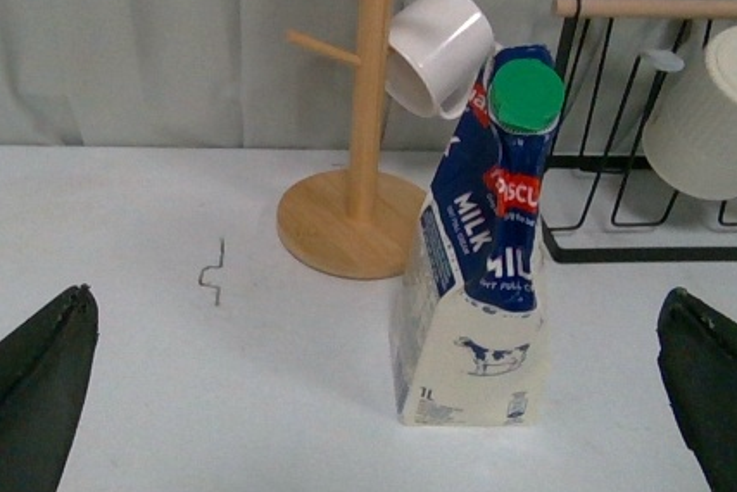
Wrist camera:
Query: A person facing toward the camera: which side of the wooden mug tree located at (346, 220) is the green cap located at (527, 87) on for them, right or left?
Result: Left.
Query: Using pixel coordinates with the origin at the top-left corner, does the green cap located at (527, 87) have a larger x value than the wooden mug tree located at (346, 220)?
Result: Yes.
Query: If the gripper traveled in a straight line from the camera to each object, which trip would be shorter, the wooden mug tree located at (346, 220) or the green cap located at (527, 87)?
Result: The green cap.
